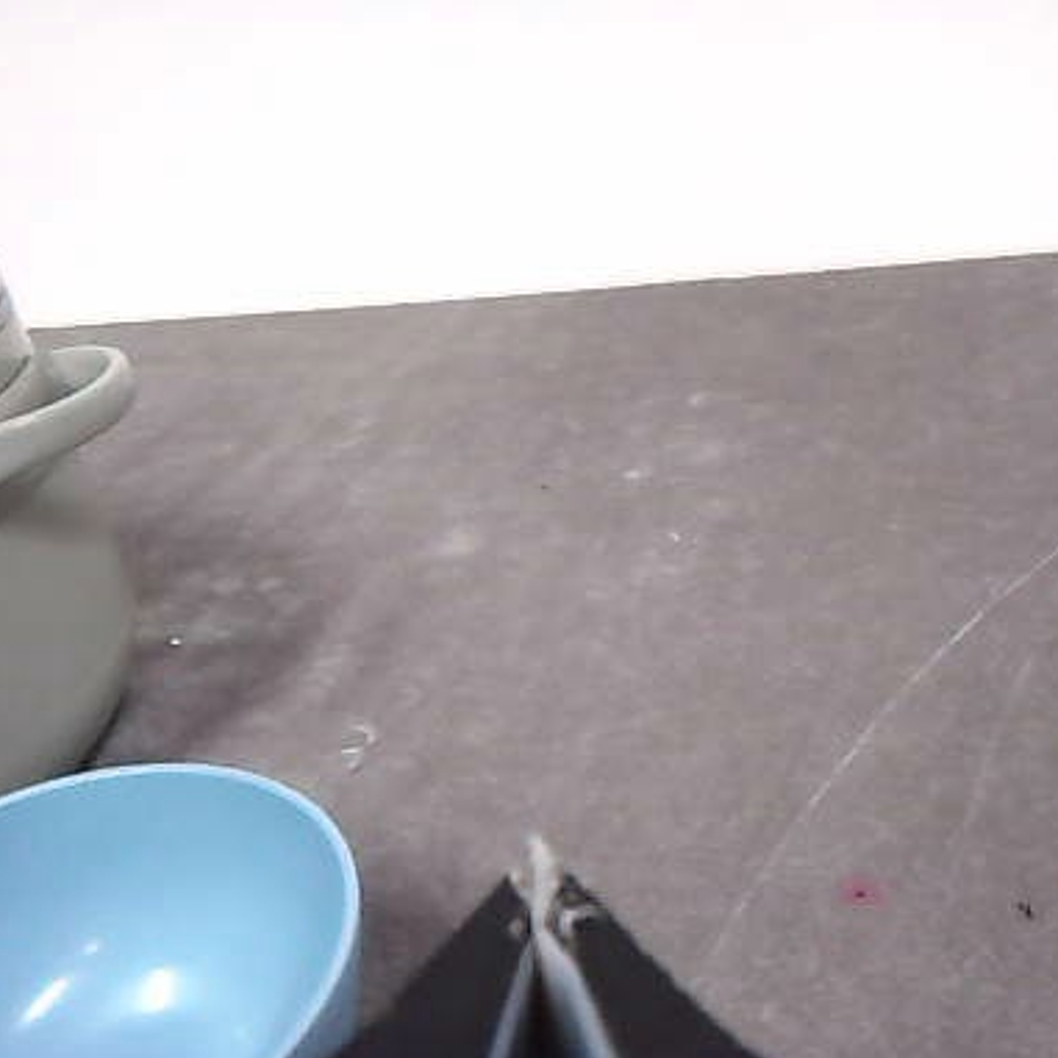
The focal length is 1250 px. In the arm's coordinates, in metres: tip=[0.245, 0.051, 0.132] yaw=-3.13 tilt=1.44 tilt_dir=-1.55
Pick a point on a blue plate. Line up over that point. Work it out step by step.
Blue plate: pixel (51, 959)
Spot straight below the gripper: below the image
Error right in the image: about -0.120 m
Error up in the image: about 0.112 m
Image right, in the arm's axes = (cos(yaw), sin(yaw)) = (cos(-3.13), sin(-3.13)) = (-1.000, -0.012)
Image up, in the arm's axes = (-sin(yaw), cos(yaw)) = (0.012, -1.000)
Move = error right * image right + error up * image up = -0.120 * (-1.000, -0.012) + 0.112 * (0.012, -1.000) = (0.121, -0.111) m
New position = tip + move = (0.245, 0.051) + (0.121, -0.111) = (0.366, -0.060) m
Distance to move = sqrt(0.121^2 + (-0.111)^2) = 0.164 m
Lined up to begin with (within 0.02 m)? 0.164 >= 0.02, so no
